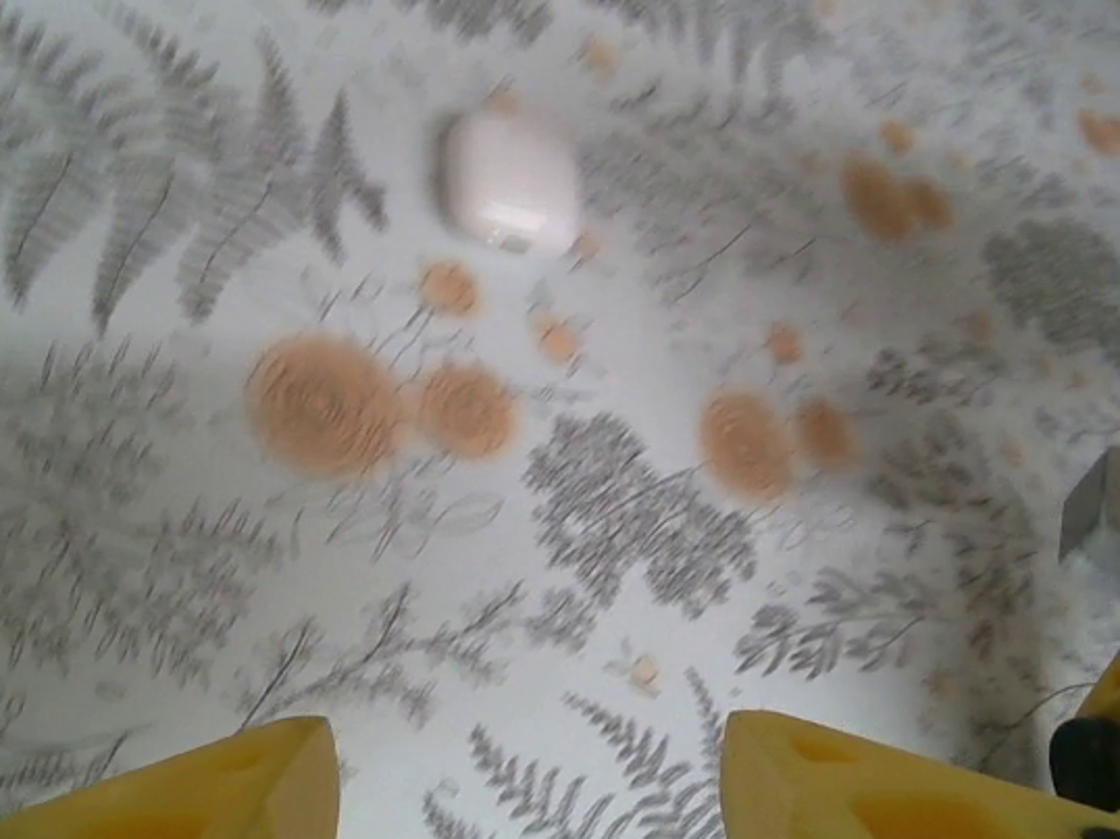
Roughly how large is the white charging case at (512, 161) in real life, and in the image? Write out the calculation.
Actual size ≈ 4.5 cm
Endpoints: (512, 109), (512, 250)
Apparent size = 250 - 109 = 141 px
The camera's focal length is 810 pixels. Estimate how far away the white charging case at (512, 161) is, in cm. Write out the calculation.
Distance = focal length * actual size / apparent size = 810 * 4.5 / 141 = 25.9 cm
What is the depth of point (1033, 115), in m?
0.50
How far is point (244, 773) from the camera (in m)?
0.08
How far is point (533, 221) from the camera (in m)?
0.25
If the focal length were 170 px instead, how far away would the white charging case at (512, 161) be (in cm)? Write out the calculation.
Distance = focal length * actual size / apparent size = 170 * 4.5 / 141 = 5.4 cm
